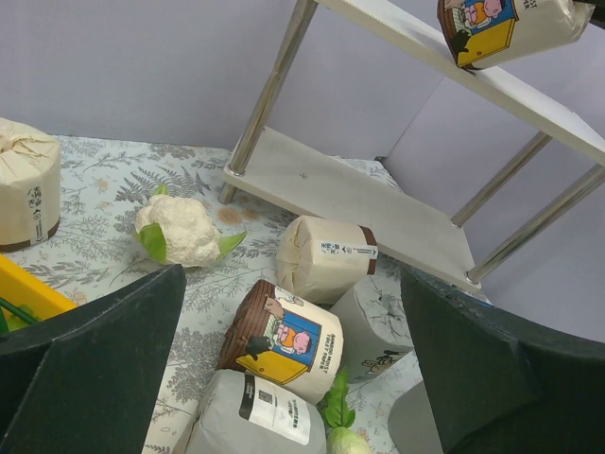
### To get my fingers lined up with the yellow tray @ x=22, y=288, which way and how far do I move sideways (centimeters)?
Left 26 cm

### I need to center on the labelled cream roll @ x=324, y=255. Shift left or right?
Right

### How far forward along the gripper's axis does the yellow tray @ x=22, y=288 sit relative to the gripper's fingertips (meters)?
0.10 m

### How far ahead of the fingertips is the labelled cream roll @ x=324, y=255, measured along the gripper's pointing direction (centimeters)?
21 cm

